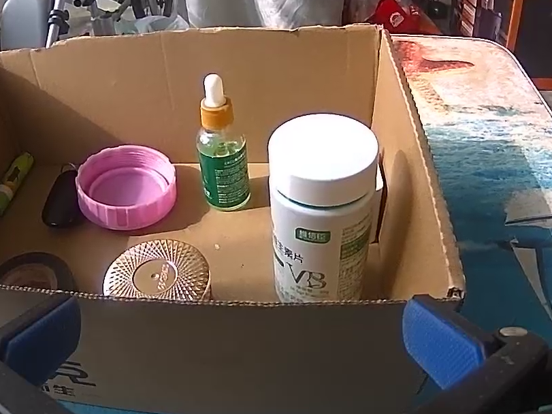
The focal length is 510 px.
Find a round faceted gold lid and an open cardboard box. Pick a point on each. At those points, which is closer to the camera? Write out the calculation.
Round faceted gold lid: pixel (158, 270), depth ≈ 26.8 cm
Open cardboard box: pixel (233, 348), depth ≈ 18.4 cm
Comparison: 18.4 < 26.8
Closer: open cardboard box
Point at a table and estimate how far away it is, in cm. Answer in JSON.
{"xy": [525, 186], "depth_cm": 36.1}
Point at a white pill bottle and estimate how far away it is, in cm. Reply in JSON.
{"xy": [320, 205], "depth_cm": 22.6}
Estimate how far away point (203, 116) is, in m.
0.324
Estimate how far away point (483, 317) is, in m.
0.277
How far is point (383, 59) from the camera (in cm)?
31.8
